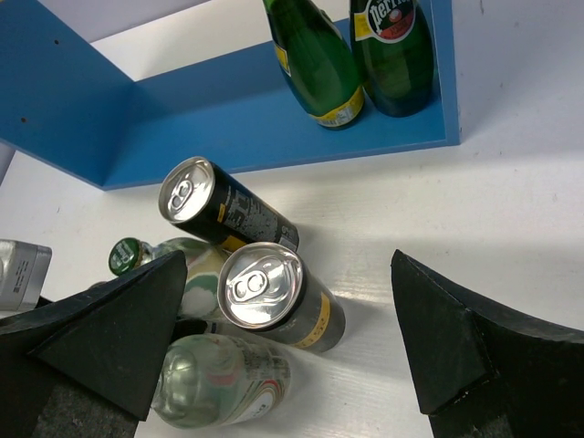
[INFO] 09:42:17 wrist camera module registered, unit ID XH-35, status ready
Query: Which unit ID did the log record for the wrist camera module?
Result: XH-35
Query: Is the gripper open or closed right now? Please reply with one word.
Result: Open
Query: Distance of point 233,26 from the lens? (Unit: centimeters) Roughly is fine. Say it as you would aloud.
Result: Fifty-six centimetres.
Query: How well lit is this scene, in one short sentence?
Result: The scene is lit well enough to see the objects clearly, with soft shadows on the pale surface.
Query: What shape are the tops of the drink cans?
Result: Round, like flat discs
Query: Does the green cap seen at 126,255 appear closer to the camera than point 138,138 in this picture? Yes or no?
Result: Yes.
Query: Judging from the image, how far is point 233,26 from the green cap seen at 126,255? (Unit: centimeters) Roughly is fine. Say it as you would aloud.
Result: Forty-six centimetres.
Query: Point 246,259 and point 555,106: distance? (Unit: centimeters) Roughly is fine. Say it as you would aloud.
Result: Thirty-one centimetres.
